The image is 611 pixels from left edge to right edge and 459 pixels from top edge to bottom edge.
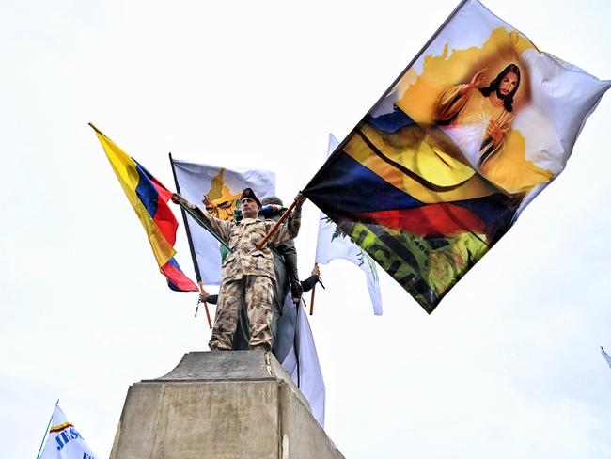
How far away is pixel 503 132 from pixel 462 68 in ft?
2.84

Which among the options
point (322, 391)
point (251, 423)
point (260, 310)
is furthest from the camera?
point (322, 391)

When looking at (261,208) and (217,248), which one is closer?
(261,208)

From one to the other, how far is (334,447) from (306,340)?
330 centimetres

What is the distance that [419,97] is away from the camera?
6.35m

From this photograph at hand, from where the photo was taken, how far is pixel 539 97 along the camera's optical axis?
6637 millimetres

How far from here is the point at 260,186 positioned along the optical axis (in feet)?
37.2

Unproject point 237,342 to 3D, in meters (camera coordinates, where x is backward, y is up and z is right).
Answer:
(-6.30, -1.25, -0.75)

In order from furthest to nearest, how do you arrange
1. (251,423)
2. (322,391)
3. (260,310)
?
1. (322,391)
2. (260,310)
3. (251,423)

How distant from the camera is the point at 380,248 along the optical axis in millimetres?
6418

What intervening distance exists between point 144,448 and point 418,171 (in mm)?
4038

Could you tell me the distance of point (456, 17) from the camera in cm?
639

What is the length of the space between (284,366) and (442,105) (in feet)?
13.0

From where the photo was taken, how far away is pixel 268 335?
18.0 ft

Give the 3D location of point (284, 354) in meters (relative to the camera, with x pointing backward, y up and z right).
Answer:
(-7.61, -1.66, -0.28)

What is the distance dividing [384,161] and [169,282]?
12.5 ft

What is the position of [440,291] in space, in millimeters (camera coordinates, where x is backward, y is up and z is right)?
(-6387, -688, 1507)

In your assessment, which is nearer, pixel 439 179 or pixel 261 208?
pixel 439 179

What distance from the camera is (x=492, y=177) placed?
6520mm

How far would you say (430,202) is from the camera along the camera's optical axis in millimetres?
6441

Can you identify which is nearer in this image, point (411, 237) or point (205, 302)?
point (411, 237)

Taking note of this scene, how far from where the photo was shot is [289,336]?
304 inches

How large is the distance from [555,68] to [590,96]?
0.52 metres
